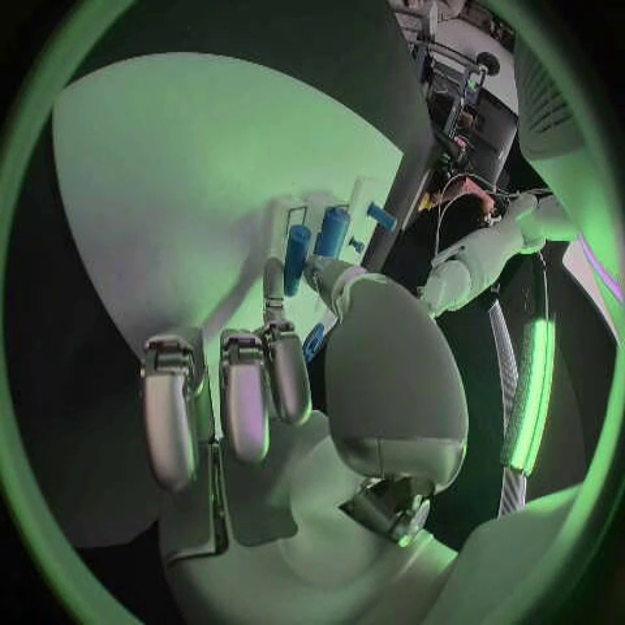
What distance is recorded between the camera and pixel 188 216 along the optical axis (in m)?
0.071

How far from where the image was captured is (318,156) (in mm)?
116

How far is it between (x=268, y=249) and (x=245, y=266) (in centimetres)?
2.2

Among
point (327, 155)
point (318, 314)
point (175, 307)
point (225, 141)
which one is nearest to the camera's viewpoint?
point (225, 141)

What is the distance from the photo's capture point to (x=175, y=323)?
0.093m

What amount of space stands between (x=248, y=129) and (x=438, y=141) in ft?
2.266

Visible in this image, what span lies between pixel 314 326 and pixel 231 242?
256 millimetres

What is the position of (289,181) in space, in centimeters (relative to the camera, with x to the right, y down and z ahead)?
(-1.4, -7.4, 11.1)

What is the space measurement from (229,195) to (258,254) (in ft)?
0.151

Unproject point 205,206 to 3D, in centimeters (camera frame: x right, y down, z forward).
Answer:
(-5.4, -4.4, 7.5)

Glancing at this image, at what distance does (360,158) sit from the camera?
158 mm

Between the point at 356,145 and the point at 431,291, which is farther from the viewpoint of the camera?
the point at 431,291

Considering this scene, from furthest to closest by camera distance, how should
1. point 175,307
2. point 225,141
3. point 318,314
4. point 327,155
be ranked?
1. point 318,314
2. point 327,155
3. point 175,307
4. point 225,141

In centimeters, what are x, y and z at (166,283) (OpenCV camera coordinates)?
(-7.8, -1.2, 7.7)

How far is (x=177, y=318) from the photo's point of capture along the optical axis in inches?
3.66

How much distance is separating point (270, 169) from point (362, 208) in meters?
0.162

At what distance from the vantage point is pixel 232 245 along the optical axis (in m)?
0.103

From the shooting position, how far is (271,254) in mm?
137

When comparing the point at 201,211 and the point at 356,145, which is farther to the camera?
the point at 356,145

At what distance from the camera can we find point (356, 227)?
0.756ft

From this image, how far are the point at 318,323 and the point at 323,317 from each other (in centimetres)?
1.6

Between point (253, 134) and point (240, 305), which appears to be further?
point (240, 305)

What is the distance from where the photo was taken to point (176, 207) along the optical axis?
0.209ft
